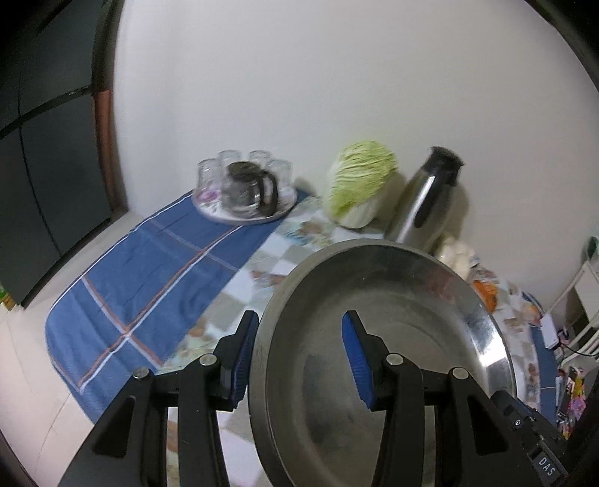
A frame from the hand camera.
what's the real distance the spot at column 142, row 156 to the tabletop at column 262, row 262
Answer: 92.7 cm.
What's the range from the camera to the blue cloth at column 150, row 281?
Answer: 34.2 cm.
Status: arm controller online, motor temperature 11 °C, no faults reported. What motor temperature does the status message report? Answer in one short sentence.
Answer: The reported motor temperature is 11 °C.
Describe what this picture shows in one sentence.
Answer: A gripper is at a large metal bowl or pan on a cloth-covered table, with a cabbage, a metal flask and a tray holding glasses and a dark pot behind it, against a white wall.
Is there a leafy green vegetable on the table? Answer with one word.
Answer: Yes
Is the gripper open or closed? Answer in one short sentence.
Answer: The gripper is open.
